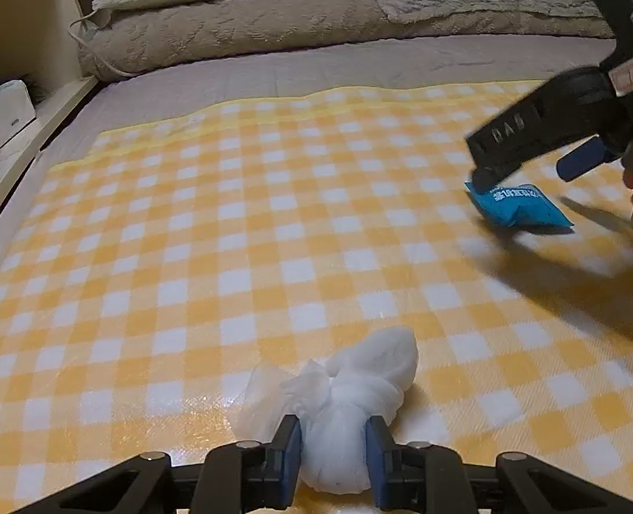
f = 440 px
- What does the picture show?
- A gripper is around a crumpled white wad on a checked sheet, with a small packet near another gripper at the right.
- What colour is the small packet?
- The small packet is blue with white lettering.
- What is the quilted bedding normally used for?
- It is normally used to keep people warm and comfortable in bed.
- Depth reading at the surface at 342,375, in millimetres?
- 156 millimetres.
- how far between the surface at 441,411 and the blue plastic packet at 519,205
Answer in millimetres.
- 173 millimetres.
